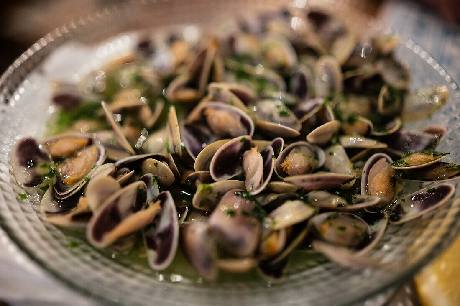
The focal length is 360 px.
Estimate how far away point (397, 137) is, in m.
0.16
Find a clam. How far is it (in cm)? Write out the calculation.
Position in the image: (162, 233)
Opposite edges: (157, 269), (168, 191)
Size in pixels = √((168 - 157)² + (269 - 191)²) = 79 px
Real size ≈ 2.8 cm
Distance = focal length · real size / size in pixels = 360 · 2.8 / 79 = 12.8 cm
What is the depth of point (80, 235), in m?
0.14
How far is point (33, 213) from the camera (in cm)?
13.9
